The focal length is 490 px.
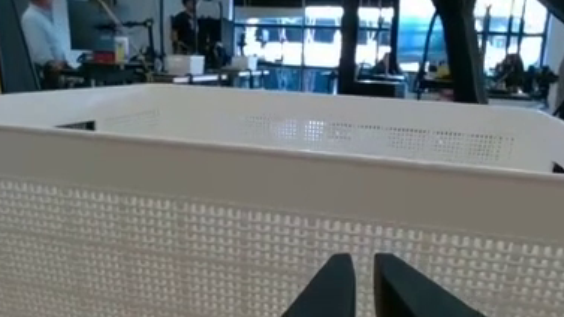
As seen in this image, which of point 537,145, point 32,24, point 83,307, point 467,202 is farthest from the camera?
point 32,24

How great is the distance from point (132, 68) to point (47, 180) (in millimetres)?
3761

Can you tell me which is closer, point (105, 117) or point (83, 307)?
point (83, 307)

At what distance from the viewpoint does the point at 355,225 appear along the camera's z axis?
0.570 feet

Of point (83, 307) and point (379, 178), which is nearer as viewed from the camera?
point (379, 178)

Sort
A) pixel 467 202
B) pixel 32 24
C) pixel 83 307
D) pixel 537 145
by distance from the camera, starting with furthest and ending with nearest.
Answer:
pixel 32 24
pixel 537 145
pixel 83 307
pixel 467 202

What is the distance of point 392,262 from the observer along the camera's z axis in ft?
0.32

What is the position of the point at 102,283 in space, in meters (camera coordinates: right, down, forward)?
(-0.077, 0.054, 0.211)

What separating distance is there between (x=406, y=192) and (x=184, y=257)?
0.304 feet

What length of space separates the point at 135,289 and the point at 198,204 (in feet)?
0.17

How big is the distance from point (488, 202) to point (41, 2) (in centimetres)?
411.8

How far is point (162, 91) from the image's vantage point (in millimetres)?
472

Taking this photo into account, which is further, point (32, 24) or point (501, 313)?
point (32, 24)

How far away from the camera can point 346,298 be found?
8.0 centimetres

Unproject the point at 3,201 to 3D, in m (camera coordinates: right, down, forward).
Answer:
(-0.118, 0.019, 0.213)

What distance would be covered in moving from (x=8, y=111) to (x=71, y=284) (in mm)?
167

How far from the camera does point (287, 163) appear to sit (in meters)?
0.17

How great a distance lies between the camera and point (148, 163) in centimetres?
18.8

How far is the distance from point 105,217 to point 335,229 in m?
0.10

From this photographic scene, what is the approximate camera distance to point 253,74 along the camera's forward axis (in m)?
4.78

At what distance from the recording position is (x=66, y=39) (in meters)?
3.81

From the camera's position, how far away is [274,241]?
184mm

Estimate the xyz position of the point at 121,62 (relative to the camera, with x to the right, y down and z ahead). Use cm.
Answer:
(-119.6, -71.9, 376.1)
